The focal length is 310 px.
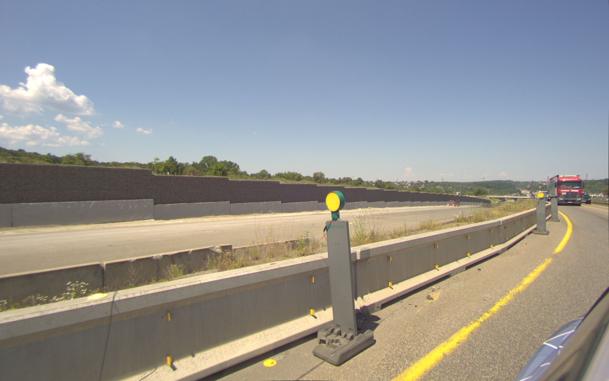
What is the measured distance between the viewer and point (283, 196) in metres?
49.1

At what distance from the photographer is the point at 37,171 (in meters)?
25.4

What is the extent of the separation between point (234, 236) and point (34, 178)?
61.5 ft

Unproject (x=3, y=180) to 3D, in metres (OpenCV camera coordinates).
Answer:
(-22.44, -0.48, 23.78)

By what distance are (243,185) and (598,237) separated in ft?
121

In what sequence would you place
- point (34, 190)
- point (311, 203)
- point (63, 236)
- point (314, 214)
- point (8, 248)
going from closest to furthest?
1. point (8, 248)
2. point (63, 236)
3. point (34, 190)
4. point (314, 214)
5. point (311, 203)

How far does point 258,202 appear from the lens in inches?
1755

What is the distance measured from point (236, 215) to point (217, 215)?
3.09 meters

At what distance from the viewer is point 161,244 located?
15.9 meters

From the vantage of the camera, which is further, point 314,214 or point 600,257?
point 314,214

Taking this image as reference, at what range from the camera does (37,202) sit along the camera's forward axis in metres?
25.4

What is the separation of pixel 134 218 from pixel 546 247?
106 feet

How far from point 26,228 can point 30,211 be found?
3362 millimetres

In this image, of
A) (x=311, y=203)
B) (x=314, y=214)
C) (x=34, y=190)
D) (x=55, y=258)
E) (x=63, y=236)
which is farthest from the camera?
(x=311, y=203)

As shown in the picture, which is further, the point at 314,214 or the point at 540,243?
the point at 314,214

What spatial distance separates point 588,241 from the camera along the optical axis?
9.61 m

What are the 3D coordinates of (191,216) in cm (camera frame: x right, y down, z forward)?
(-1249, 324, 3598)

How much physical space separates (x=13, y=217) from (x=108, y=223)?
6367 mm

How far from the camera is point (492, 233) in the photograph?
751cm

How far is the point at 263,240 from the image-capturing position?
17474 mm

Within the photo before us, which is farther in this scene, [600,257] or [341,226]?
[341,226]

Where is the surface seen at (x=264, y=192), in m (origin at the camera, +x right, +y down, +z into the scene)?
(-5.22, 0.76, 45.80)

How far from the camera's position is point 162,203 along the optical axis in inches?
1318
